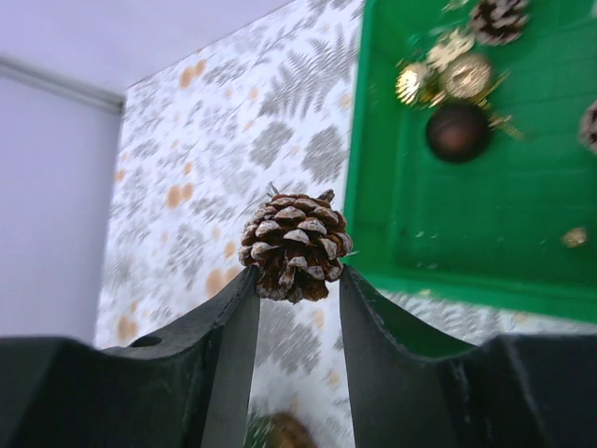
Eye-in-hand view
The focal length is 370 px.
1. Find the depth of point (306, 72). Use mm. Just the number.
429
2. Compute the depth of point (577, 43) in camera coordinates. Use mm. Just the number.
252
3. How far is point (478, 68) located from point (306, 72), in mm? Just the number.
214
4. Work out how far point (160, 180) is from the camera's viewpoint. Use mm. Just the number.
623
5. How far is point (367, 71) to point (411, 249), in mm? Just the number.
153
6. What's the spatial distance between point (536, 144) and point (577, 43), in mm? Just the number.
72
